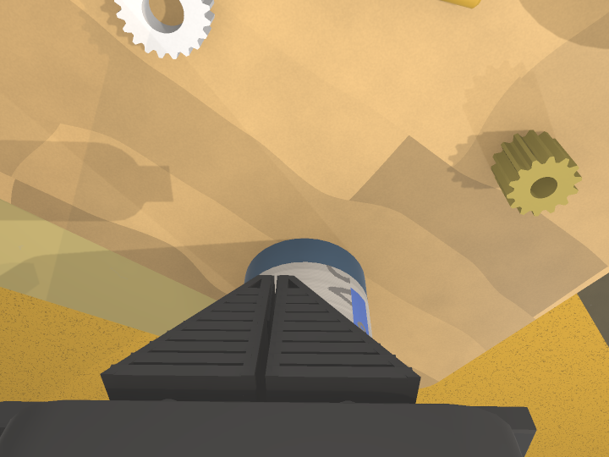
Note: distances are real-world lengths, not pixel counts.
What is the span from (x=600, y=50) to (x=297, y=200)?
114 millimetres

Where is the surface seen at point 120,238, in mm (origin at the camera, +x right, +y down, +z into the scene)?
(-79, 4, 206)

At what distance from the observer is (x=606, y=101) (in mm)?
165

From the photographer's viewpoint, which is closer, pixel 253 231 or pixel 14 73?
pixel 14 73

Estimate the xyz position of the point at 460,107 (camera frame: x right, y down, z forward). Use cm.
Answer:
(5.4, -4.2, 16.7)

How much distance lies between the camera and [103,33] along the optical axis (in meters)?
0.153

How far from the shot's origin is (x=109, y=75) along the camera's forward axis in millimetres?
161

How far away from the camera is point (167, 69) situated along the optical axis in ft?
0.525

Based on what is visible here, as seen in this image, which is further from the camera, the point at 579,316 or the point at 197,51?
the point at 579,316

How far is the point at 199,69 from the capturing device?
6.29 inches

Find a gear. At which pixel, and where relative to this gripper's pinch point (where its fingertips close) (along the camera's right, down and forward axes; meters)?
(166,33), offset (-0.034, -0.077, 0.007)

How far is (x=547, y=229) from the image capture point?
200 millimetres

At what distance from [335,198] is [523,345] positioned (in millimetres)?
1358

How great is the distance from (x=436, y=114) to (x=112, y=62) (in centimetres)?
11.1

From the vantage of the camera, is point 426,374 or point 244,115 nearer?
point 244,115

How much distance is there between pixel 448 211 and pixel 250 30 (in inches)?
4.06

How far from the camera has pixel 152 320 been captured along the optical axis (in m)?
0.240

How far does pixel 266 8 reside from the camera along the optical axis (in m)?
0.148
